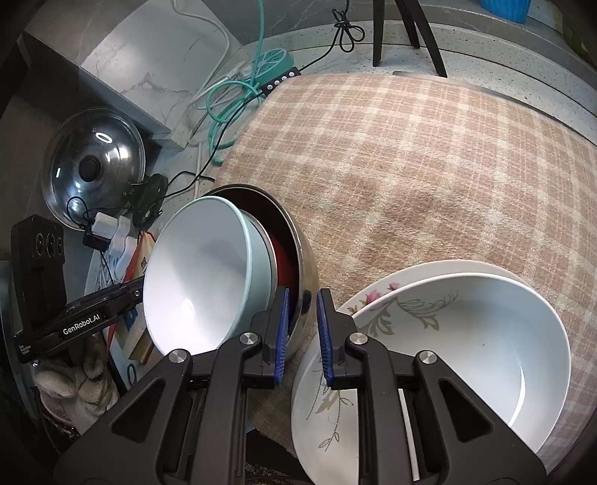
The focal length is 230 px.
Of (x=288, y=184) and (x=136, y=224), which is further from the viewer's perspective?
(x=136, y=224)

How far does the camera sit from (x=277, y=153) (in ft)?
0.819

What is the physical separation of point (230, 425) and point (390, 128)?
0.242 meters

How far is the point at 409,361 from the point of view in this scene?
0.069 meters

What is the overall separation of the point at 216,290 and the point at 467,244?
0.191 meters

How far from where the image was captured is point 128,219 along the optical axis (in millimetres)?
405

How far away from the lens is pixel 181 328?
0.462 feet

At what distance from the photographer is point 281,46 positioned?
384 mm

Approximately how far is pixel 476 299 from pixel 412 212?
0.089 m

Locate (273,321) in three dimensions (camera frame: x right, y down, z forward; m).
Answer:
(-0.011, 0.036, 0.092)

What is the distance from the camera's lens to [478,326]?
0.099 meters

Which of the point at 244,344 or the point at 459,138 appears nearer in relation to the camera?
the point at 244,344

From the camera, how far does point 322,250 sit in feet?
0.633

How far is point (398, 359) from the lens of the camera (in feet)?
0.233

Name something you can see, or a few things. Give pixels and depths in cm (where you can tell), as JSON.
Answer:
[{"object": "steel bowl", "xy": [304, 269], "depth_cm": 12.4}, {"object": "white bowl", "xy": [478, 336], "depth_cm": 10.0}, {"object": "pale teal bowl", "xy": [202, 276], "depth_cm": 16.1}, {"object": "floral plate", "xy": [336, 418], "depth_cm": 11.8}, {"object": "checked cloth", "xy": [429, 168], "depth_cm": 16.8}, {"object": "glass pot lid", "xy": [93, 164]}]

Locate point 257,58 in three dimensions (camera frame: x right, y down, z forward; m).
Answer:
(-0.084, -0.351, 0.346)

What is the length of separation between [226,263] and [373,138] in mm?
174

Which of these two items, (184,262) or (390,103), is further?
(390,103)
